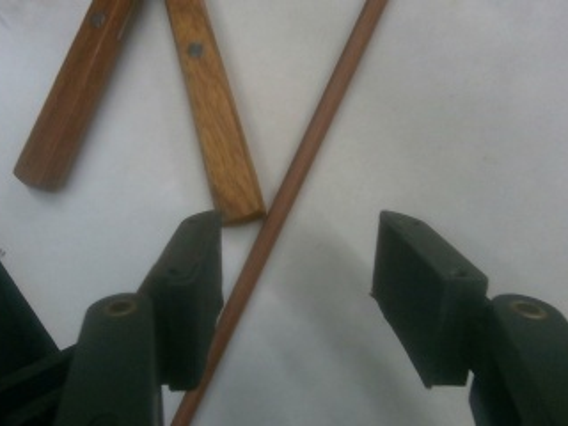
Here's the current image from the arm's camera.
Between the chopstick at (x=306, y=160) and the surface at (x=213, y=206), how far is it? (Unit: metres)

Estimated: 0.036 metres.

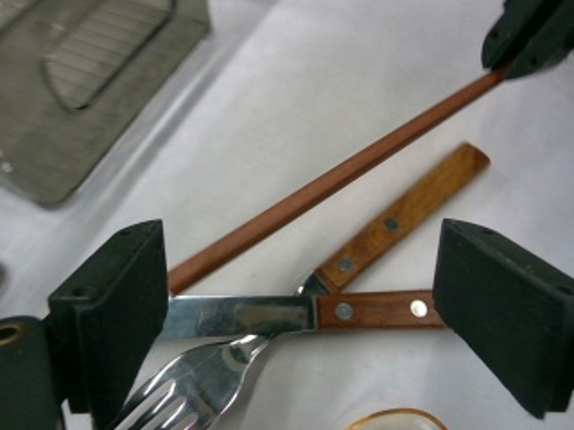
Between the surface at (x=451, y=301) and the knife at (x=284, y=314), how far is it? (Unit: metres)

Estimated: 0.064 metres.

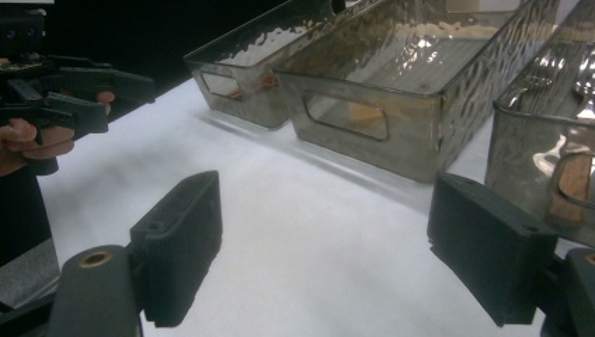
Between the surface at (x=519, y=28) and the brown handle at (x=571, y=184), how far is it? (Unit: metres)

Estimated: 0.157 metres.

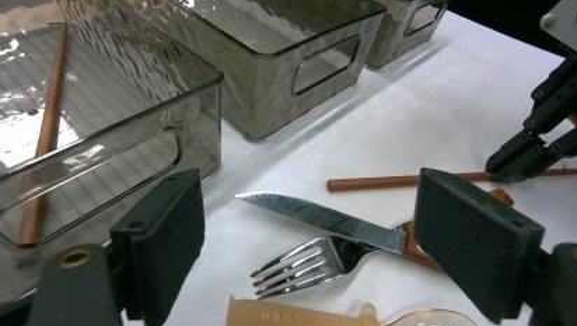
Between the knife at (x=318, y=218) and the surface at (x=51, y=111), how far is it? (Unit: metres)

Estimated: 0.208 metres.

